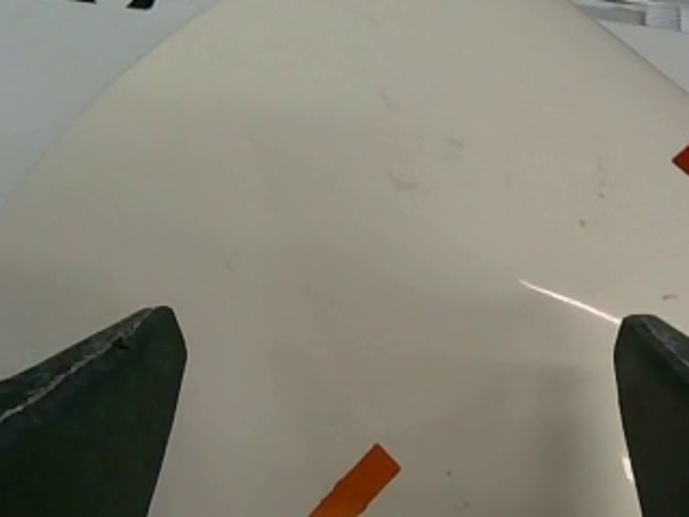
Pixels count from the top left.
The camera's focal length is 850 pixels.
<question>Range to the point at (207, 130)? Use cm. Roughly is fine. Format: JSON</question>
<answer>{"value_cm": 20}</answer>
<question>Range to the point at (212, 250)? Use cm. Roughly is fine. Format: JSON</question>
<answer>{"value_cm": 19}</answer>
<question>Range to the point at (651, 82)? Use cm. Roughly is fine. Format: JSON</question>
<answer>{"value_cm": 21}</answer>
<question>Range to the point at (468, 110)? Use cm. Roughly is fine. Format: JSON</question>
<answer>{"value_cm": 19}</answer>
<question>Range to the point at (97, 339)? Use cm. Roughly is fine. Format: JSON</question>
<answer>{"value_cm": 13}</answer>
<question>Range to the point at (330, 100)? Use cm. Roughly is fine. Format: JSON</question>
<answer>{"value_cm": 19}</answer>
